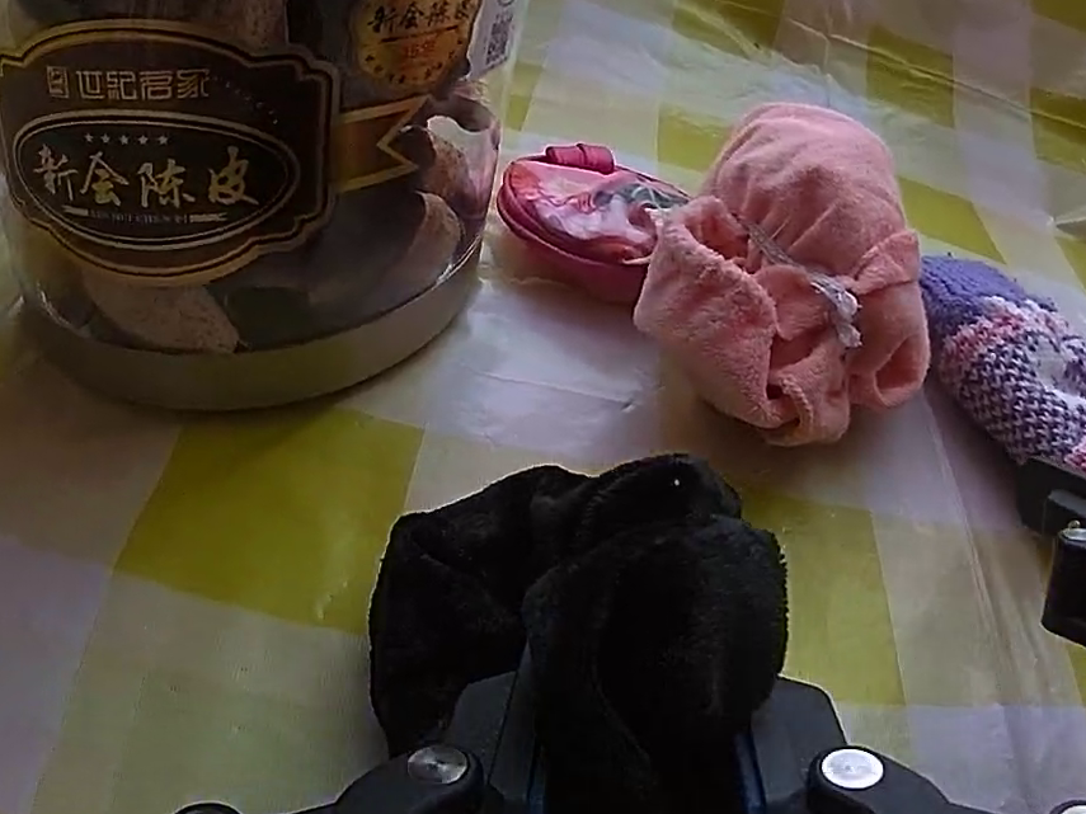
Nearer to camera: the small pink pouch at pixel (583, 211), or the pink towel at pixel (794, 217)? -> pink towel
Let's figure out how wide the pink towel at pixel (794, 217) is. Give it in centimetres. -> 8.0
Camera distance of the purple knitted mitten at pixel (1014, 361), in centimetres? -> 21.3
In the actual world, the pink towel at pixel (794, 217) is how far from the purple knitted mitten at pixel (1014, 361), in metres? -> 0.084
